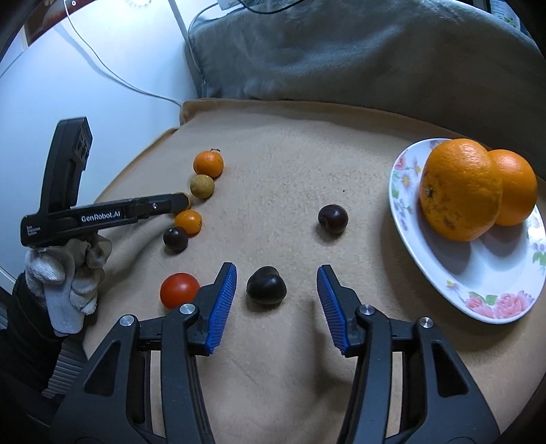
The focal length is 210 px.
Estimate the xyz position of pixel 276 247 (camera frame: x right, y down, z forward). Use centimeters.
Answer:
(0.2, 2.5, 16.7)

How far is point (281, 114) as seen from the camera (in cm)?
29.7

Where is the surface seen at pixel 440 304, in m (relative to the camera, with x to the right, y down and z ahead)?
(0.113, 0.060, 0.101)

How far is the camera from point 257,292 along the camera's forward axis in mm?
127

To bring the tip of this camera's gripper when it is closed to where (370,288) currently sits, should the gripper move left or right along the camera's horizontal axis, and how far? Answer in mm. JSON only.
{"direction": "right", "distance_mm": 64}

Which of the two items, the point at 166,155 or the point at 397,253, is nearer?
the point at 397,253

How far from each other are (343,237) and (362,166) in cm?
8.6

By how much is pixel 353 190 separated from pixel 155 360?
22.7cm

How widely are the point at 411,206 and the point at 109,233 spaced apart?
36.0cm

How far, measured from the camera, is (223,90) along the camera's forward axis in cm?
36.4

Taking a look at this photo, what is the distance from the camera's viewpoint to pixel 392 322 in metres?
0.071

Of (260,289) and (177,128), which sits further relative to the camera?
(177,128)

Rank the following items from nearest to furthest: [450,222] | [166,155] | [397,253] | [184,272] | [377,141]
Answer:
[450,222] → [397,253] → [184,272] → [377,141] → [166,155]

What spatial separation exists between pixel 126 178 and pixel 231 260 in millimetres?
312

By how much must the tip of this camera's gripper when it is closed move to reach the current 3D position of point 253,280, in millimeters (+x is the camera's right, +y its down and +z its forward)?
(-15, 5, 2)

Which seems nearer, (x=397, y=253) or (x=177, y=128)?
(x=397, y=253)

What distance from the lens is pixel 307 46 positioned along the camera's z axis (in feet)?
0.667

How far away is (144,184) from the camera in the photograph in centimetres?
28.7

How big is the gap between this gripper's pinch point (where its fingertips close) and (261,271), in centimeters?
1.1

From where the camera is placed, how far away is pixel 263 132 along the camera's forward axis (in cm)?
28.2

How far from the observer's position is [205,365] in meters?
0.115

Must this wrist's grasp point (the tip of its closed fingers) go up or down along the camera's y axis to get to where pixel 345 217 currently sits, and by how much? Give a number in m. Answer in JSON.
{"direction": "up", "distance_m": 0.036}

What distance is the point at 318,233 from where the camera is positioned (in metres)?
0.165

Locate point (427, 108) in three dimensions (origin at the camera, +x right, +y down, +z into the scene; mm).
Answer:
(178, -125, 173)

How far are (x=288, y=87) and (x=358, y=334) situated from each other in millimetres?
306

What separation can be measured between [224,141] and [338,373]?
309 millimetres

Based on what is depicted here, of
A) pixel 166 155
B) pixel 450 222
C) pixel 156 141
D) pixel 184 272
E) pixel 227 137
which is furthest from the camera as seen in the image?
pixel 156 141
